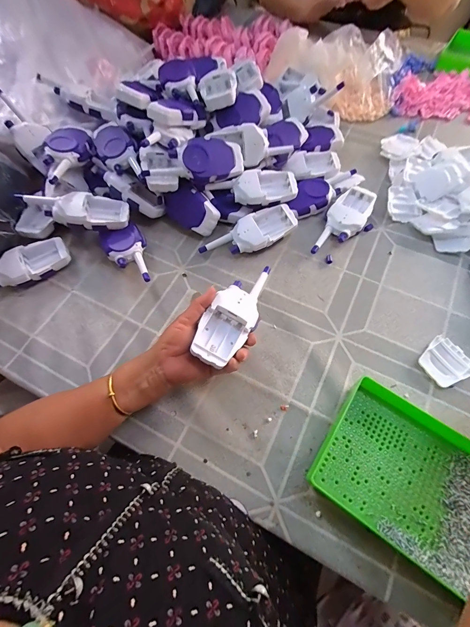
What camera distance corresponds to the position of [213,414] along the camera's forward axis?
15.06 inches

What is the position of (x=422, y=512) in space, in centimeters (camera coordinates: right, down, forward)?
(20.8, 22.0, 32.2)

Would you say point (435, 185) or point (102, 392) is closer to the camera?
point (102, 392)

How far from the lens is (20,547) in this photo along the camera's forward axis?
0.172m

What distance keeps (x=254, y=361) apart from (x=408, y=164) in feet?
1.476

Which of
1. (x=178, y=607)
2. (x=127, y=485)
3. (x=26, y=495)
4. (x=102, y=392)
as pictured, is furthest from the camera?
(x=102, y=392)

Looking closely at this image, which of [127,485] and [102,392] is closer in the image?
[127,485]

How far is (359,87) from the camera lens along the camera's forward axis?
58.3 centimetres

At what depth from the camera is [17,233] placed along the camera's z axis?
0.457 meters

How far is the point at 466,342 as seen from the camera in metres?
0.417

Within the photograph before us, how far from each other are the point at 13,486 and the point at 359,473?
33.6 cm

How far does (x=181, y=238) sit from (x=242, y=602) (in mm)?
462

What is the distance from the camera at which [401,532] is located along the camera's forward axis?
1.024ft

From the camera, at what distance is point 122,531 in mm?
205

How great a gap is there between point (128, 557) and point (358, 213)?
20.89 inches

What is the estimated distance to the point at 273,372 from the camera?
0.407 m

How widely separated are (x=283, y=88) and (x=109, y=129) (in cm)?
36.0

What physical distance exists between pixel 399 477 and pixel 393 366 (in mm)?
139

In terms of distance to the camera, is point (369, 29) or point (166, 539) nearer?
point (166, 539)

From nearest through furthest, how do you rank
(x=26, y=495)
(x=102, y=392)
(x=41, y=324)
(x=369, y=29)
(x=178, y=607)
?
1. (x=178, y=607)
2. (x=26, y=495)
3. (x=102, y=392)
4. (x=41, y=324)
5. (x=369, y=29)

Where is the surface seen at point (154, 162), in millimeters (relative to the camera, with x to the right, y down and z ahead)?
(-131, -245, 472)

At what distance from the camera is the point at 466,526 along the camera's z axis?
0.312 meters

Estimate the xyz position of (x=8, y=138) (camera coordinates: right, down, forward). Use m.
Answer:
(-0.357, -0.275, 0.459)
